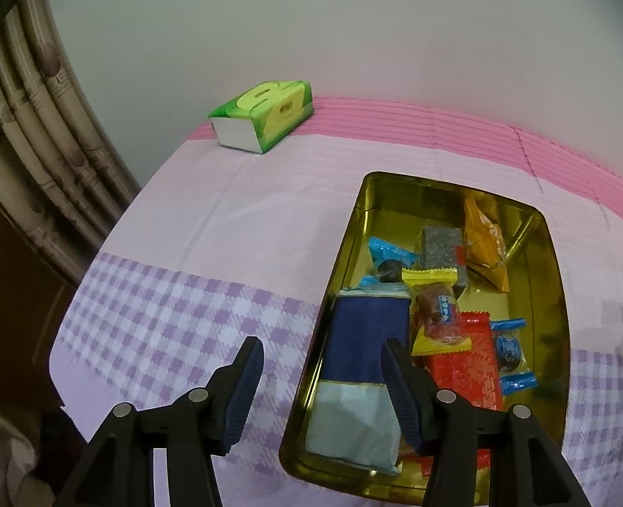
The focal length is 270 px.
> what is distance of the red wrapper @ x=469, y=370 to the camera
A) 5.4 inches
B) 9.4 inches
A
> Which would the camera see as farther away: the grey bar @ x=440, y=249 or the navy-and-pale-blue packet @ x=363, y=370?
A) the navy-and-pale-blue packet
B) the grey bar
B
> Depth of the checked tablecloth @ x=166, y=308 from the viewer?
A) 27.2 inches
B) 9.2 inches
C) 15.8 inches
B
> Please determine how far apart the grey bar @ x=440, y=249 and the checked tablecloth @ x=166, y=308 are.
A) 9.9 inches
B) 92.2 inches
C) 43.8 inches
D) 20.9 inches
A
> Estimate depth: the yellow-ended sweet @ x=435, y=312.
A) 13.1 inches
B) 6.0 inches
B
